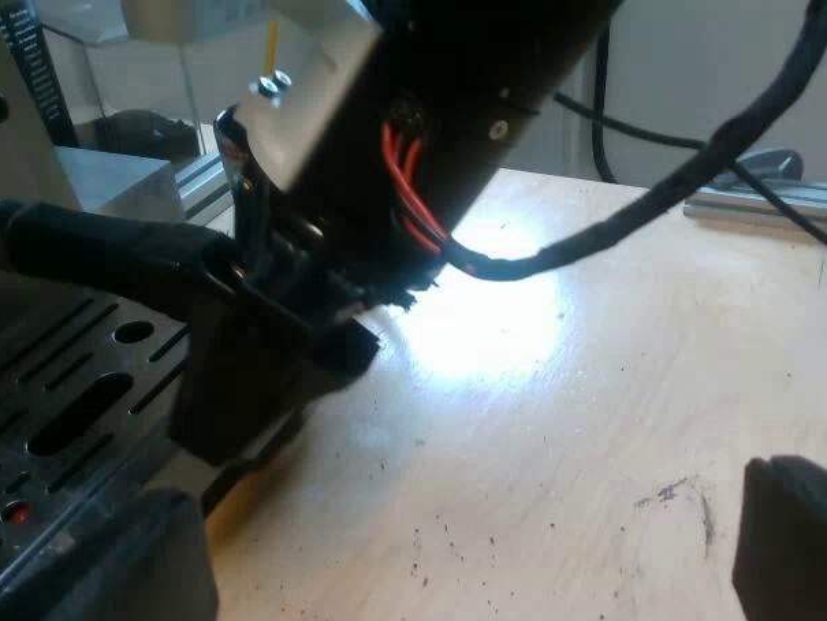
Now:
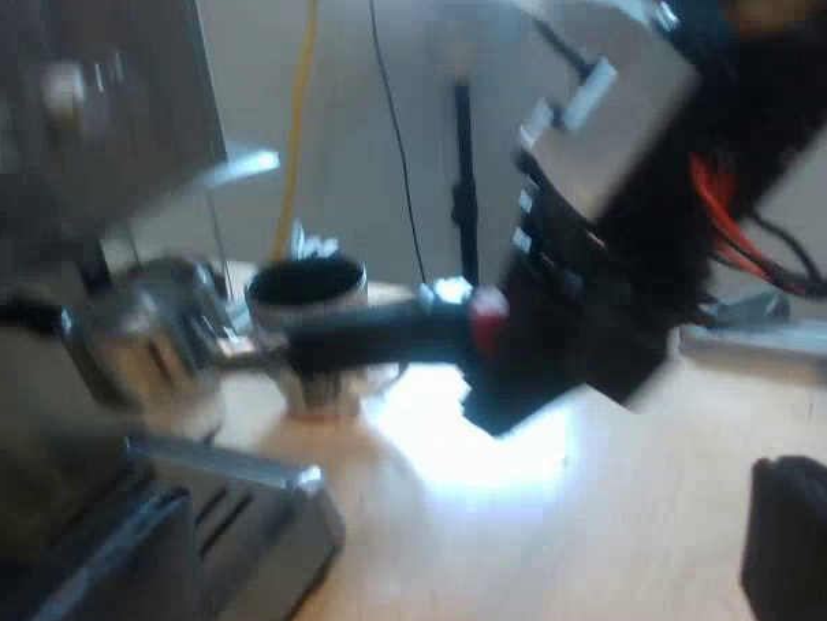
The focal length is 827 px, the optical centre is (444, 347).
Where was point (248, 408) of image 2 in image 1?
hidden
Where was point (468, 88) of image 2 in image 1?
out of view
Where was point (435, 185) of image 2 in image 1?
hidden
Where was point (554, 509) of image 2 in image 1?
[547, 361]
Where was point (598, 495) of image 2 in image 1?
[594, 348]
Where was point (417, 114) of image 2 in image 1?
out of view
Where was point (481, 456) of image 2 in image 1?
[471, 311]
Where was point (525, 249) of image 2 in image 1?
moved
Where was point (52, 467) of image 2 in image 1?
[4, 297]
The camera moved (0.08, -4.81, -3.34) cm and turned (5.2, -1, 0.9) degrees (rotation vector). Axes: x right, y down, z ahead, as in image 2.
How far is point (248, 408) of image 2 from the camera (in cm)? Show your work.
In image 1: hidden, so can't triangulate
Estimated depth ≈ 60.4 cm
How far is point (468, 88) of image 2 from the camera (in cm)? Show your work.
In image 1: out of view, so can't triangulate
Estimated depth ≈ 111.7 cm
